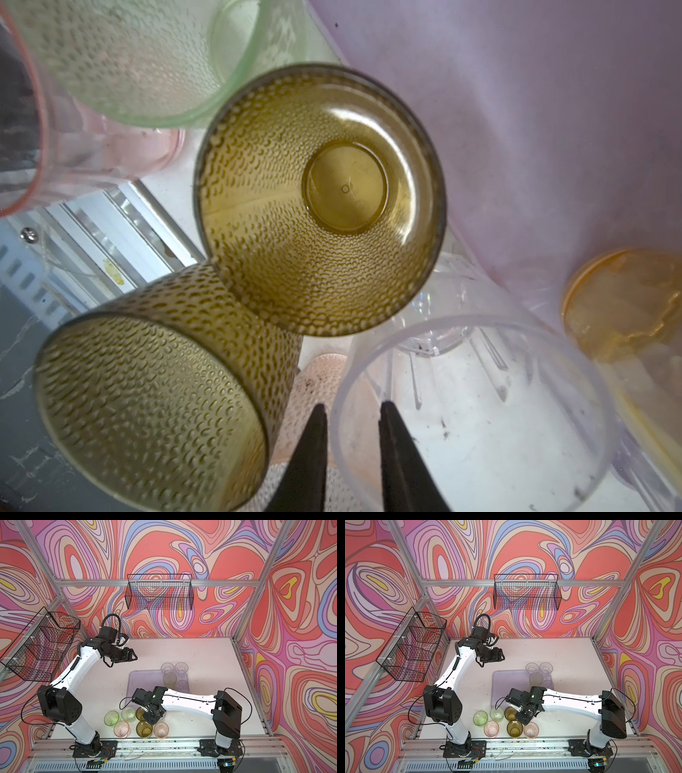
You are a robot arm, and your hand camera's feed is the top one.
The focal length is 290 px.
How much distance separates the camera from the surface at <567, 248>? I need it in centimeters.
The surface at <567, 248> sits about 14.5 centimeters away.
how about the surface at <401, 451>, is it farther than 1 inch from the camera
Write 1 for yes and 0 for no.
1
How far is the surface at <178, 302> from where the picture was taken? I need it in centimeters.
Looks like 8.8 centimeters.
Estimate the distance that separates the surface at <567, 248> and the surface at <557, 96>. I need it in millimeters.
My estimate is 70 millimeters.
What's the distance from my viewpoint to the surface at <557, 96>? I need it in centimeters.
It's about 12.7 centimeters away.
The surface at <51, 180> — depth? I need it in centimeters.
Around 9.5 centimeters.
